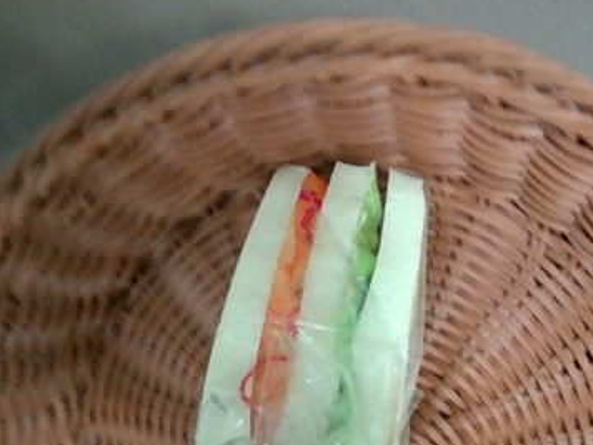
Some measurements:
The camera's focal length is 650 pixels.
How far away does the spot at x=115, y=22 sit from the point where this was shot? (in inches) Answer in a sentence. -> I'd estimate 9.9 inches.
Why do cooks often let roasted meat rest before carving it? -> So it keeps its juices
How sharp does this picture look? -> Soft and a bit blurry
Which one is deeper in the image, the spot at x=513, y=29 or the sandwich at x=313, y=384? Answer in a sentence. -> The spot at x=513, y=29 is deeper.
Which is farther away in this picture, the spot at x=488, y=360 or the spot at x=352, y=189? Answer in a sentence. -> The spot at x=488, y=360 lies farther out.
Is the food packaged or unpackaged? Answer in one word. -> Packaged
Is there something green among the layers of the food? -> Yes, there's a green layer.
